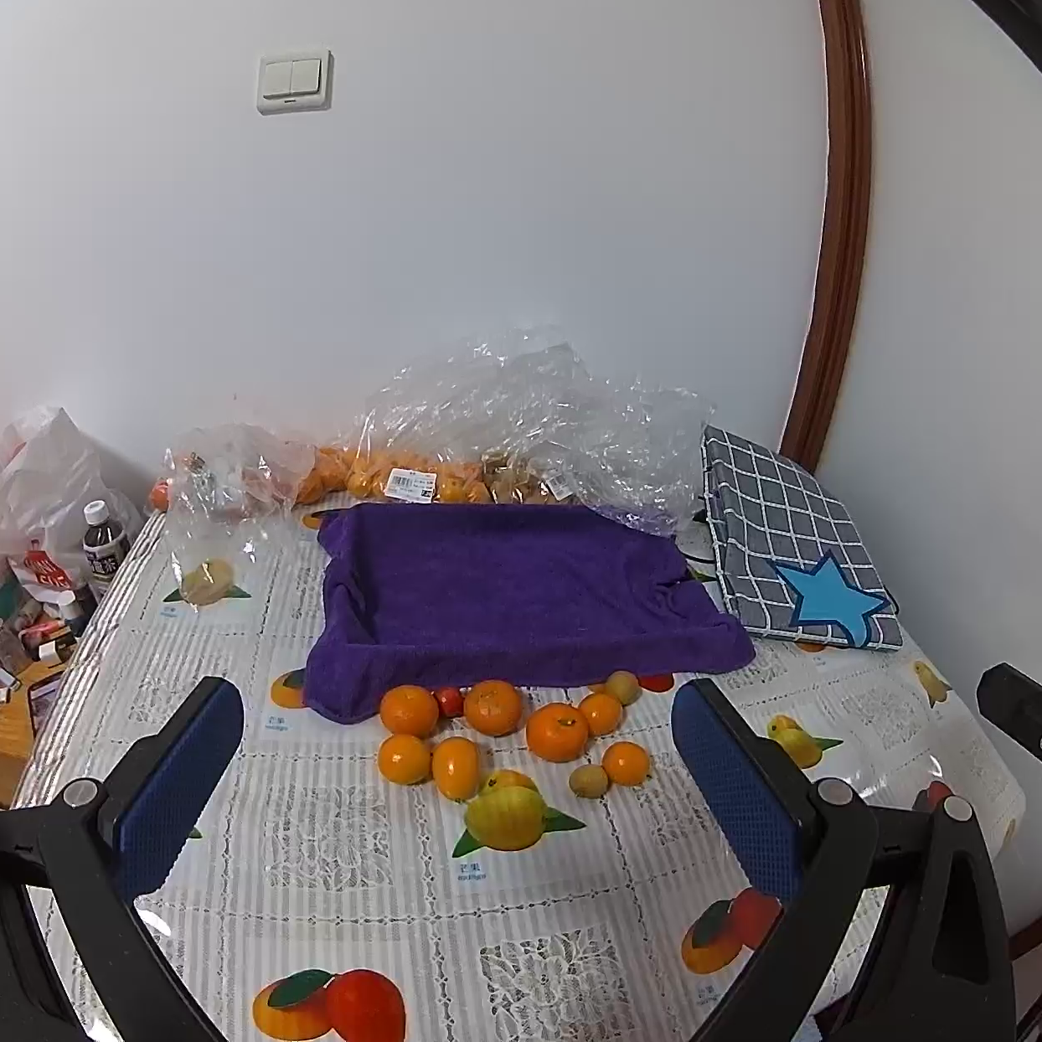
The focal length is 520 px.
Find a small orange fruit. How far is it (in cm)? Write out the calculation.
Position in the image: (409, 711)
Endpoints: (379, 705), (438, 714)
Apparent span = √((438 - 379)² + (714 - 705)²) = 60 px
True span ≈ 4.1 cm
Depth = focal length · true span / apparent span = 520 · 4.1 / 60 = 35.5 cm
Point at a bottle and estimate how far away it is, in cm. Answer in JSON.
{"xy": [106, 548], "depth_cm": 50.2}
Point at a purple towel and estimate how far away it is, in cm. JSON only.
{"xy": [432, 594], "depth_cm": 47.5}
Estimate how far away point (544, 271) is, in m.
0.597
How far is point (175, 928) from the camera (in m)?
0.200
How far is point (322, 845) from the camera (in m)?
0.266
